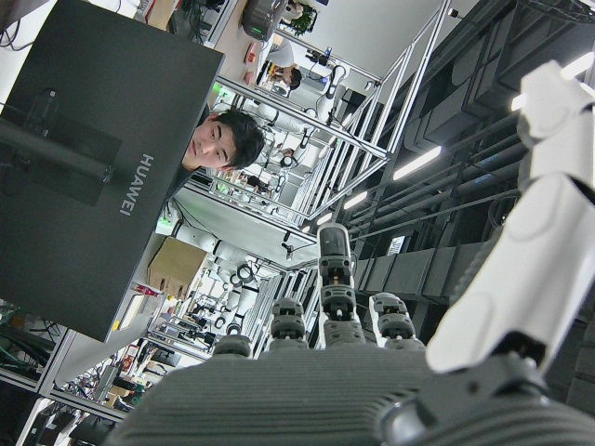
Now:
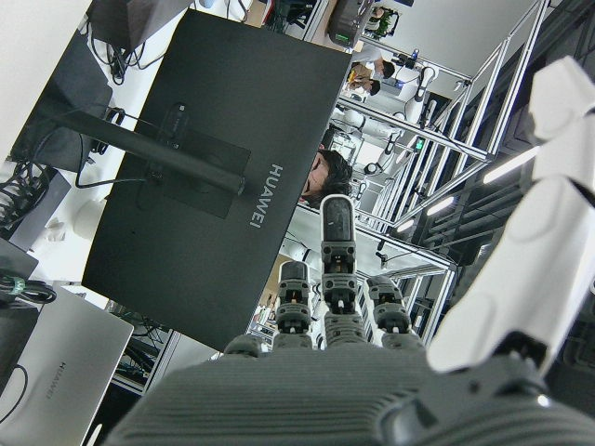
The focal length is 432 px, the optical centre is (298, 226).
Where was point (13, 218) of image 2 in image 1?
out of view
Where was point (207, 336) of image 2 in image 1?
[79, 323]
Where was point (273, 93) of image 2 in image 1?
[146, 85]
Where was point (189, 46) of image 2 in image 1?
[61, 33]
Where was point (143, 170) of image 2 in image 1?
[10, 155]
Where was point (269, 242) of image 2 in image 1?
[139, 228]
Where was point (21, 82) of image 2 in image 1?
out of view
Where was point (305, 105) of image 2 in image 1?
[177, 99]
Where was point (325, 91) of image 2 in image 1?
[198, 86]
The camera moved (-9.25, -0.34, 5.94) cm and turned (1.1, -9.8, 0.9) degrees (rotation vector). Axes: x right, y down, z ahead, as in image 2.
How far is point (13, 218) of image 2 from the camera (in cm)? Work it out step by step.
Match in image 1: out of view, so can't triangulate
Estimated depth ≈ 67.7 cm
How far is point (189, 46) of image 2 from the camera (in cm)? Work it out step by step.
Match in image 1: (61, 33)
Lens distortion: small
Without the rotation = (61, 33) rotated by (-1.1, 9.8, -0.9) degrees = (148, 59)
Shift in x = 148 − 189 = -41 px
Pixels from centre = 148 − 298 = -150 px
Depth = (focal length × move right − pixels from centre × move ahead) ÷ shift = (432 × (-9.25) − (-150) × 5.94) ÷ (-41) = (-3996 − (-891)) ÷ (-41) = -3105 ÷ (-41) = 75.7 cm
